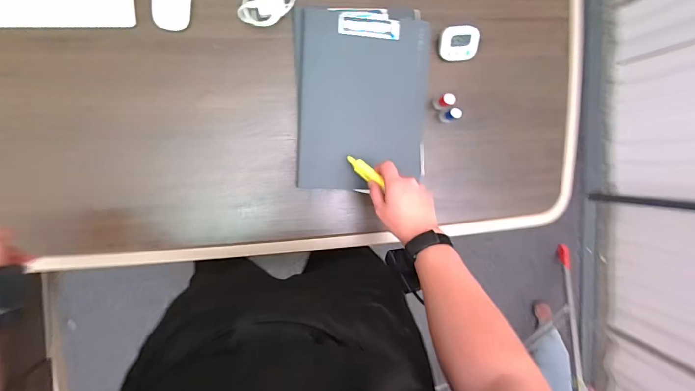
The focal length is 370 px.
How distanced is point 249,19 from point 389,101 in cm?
28.9

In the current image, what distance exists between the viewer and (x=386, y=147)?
0.72 metres

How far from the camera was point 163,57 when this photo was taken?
663mm

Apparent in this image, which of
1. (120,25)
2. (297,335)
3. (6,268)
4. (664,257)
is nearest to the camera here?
(297,335)

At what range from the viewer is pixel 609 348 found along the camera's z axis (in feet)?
5.04

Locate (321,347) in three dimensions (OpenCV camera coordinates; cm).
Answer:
(-2.7, 15.6, 38.4)

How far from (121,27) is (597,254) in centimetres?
178.9

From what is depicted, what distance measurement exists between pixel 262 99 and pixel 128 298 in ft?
3.41

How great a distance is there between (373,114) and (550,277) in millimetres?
1255

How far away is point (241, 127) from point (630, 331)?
5.337ft

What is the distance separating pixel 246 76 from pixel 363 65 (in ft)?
0.71

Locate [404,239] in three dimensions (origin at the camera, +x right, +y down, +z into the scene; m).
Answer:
(0.085, 0.066, 0.554)

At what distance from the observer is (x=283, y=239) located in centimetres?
71.6

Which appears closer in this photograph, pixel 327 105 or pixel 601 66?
pixel 327 105

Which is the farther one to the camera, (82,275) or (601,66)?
(601,66)

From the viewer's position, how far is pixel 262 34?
0.68 metres

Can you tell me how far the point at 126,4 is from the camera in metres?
0.64

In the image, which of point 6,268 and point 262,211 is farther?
point 262,211

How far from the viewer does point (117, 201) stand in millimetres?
699

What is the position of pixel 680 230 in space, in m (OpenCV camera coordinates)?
(1.095, 0.114, 1.232)

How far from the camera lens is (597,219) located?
1.55m

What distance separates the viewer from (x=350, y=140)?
714 millimetres

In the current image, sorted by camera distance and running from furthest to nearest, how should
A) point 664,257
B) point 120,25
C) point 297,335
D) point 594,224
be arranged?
point 594,224, point 664,257, point 120,25, point 297,335
